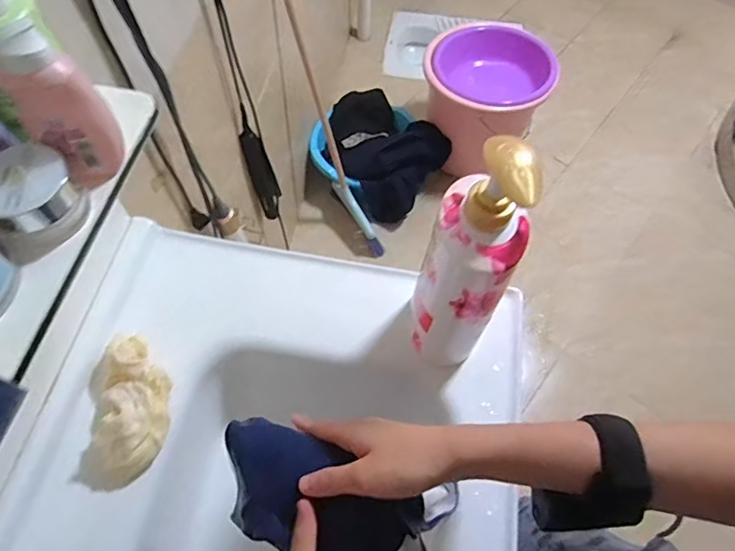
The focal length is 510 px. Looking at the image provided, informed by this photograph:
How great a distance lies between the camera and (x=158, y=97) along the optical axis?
0.58 meters

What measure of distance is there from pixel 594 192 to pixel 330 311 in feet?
4.60

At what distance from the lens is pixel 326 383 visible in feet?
1.88

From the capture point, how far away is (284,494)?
38.9 cm

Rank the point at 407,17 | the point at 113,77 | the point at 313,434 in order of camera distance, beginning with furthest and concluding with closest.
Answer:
the point at 407,17 → the point at 113,77 → the point at 313,434

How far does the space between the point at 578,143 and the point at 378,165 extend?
0.87 metres

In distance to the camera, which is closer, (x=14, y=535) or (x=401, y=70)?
(x=14, y=535)

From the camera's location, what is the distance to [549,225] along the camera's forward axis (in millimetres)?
1668

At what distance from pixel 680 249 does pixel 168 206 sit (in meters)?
1.60

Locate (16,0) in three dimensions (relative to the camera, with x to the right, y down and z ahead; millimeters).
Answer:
(-222, -174, 302)

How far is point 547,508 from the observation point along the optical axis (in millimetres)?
380

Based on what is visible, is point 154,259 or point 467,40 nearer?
point 154,259

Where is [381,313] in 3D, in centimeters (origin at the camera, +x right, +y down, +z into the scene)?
(1.6, 4.3, 59.8)

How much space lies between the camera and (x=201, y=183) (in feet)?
2.42

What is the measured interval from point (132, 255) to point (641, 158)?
5.657 ft

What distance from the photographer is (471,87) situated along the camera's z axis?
59.86 inches

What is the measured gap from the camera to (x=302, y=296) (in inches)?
23.66

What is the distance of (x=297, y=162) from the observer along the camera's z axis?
146.1cm

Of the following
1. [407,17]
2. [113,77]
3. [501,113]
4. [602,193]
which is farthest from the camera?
[407,17]

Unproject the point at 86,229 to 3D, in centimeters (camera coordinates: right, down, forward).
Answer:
(-19.6, -3.2, 34.6)

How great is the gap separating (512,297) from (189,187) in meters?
0.48

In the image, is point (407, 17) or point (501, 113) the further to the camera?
point (407, 17)

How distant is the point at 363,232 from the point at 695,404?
0.99 metres
